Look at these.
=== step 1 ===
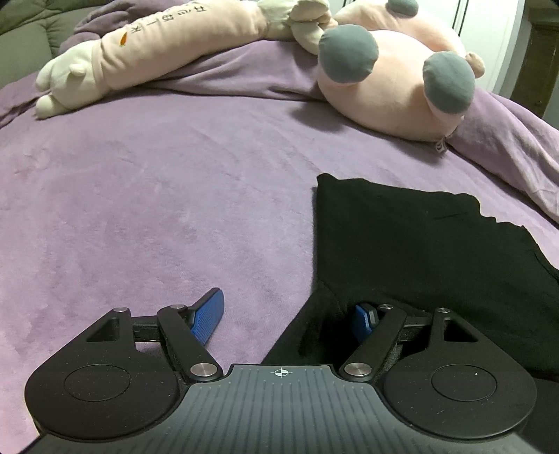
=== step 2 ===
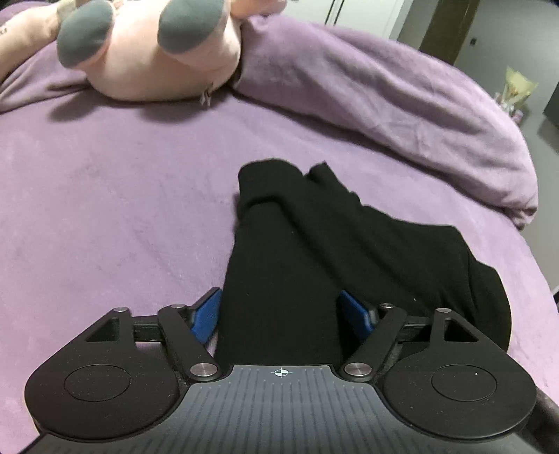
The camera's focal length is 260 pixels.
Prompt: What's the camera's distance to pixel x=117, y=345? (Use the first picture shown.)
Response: ~62 millimeters.

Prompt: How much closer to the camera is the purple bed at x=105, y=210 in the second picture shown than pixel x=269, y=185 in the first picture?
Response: 81 millimeters.

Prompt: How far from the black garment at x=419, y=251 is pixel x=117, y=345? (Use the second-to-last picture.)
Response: ~197 millimeters.

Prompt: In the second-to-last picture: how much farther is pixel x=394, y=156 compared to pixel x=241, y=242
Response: ~153 millimeters.

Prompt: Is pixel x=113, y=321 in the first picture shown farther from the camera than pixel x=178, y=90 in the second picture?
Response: No.

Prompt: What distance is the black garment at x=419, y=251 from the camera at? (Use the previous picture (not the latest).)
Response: ~179 millimeters.

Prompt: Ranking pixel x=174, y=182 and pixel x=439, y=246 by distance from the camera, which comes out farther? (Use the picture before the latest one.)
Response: Pixel x=174, y=182.

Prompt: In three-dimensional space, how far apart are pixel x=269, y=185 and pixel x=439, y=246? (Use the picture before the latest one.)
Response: ~167 millimeters.

